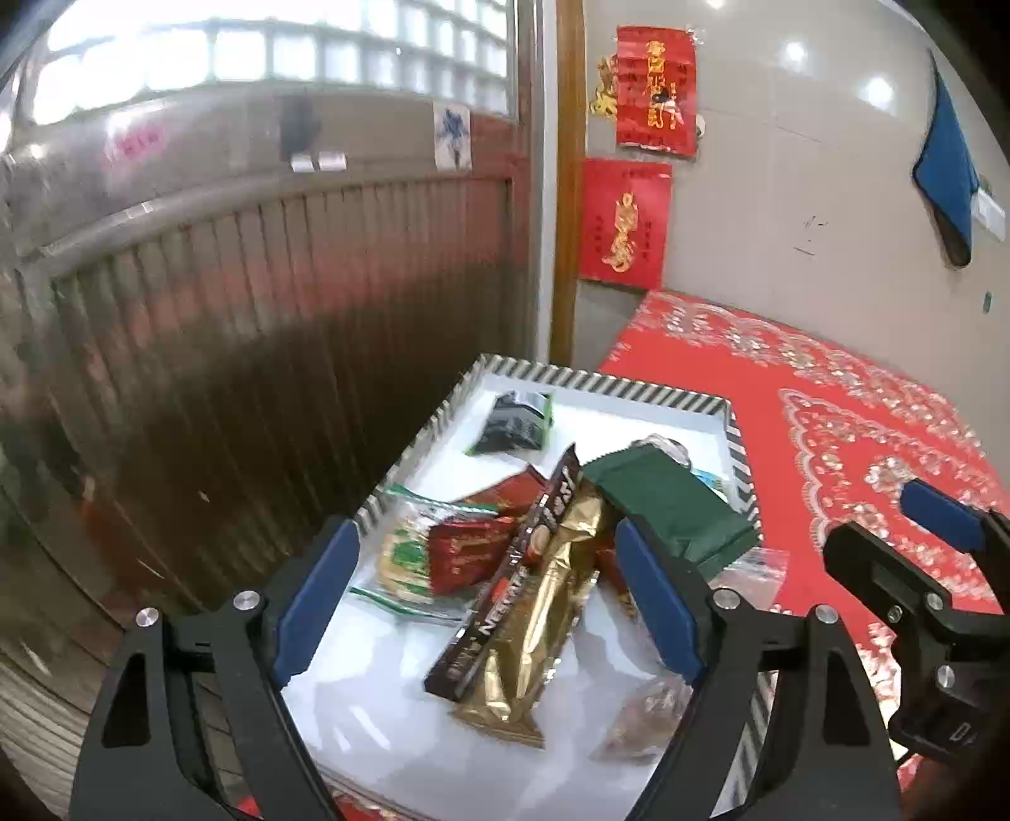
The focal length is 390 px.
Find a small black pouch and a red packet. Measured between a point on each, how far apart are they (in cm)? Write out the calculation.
Small black pouch: pixel (515, 430), depth ~ 27.6 cm
Red packet: pixel (464, 549), depth ~ 17.5 cm
Difference across the image ~ 6.1 cm
Depth difference = 27.6 - 17.5 = 10.1 cm
Total distance = sqrt(difference across the image**2 + depth difference**2) = sqrt(6.1**2 + 10.1**2) = 11.8 cm
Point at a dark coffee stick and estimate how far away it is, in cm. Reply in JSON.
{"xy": [505, 578], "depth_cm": 17.0}
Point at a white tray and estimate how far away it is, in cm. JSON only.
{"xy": [605, 382], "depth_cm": 32.1}
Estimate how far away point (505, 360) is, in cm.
34.5
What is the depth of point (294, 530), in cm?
36.5
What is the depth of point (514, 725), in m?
0.126
